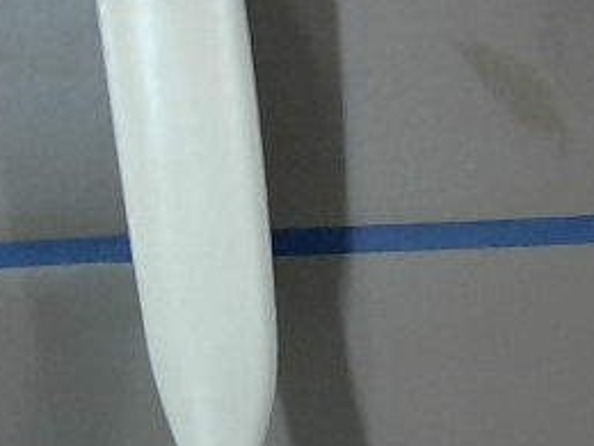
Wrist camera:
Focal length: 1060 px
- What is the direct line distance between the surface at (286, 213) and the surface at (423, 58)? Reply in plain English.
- A string stretched from the surface at (286, 213) to the surface at (423, 58) would measure 0.068 metres.
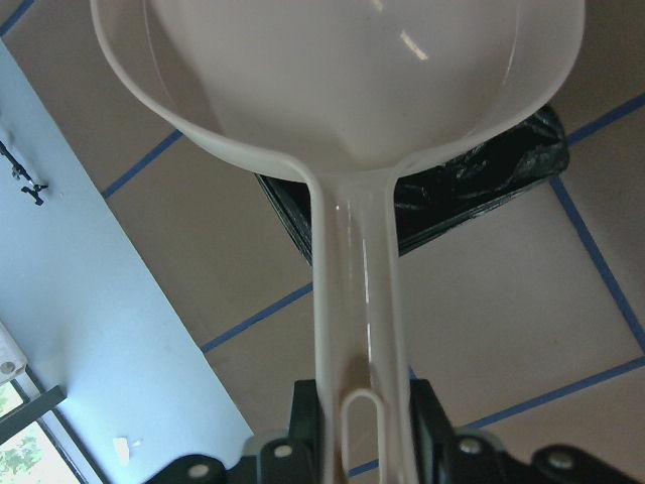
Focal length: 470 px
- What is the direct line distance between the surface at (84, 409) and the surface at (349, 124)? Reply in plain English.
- A string stretched from the surface at (84, 409) to the surface at (349, 124) would measure 1.910 metres.
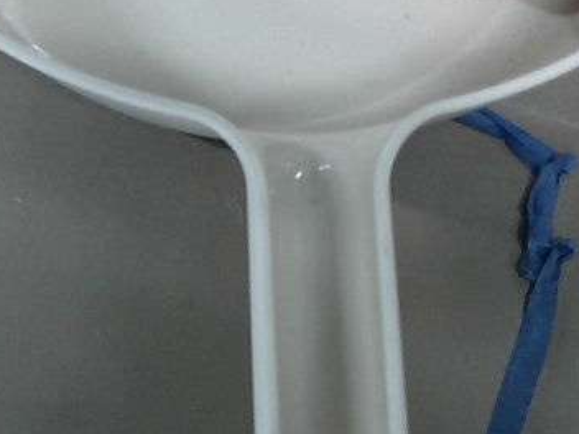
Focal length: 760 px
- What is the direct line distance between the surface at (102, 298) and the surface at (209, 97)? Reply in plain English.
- A string stretched from the surface at (102, 298) to the surface at (209, 97) would measure 0.070 metres.
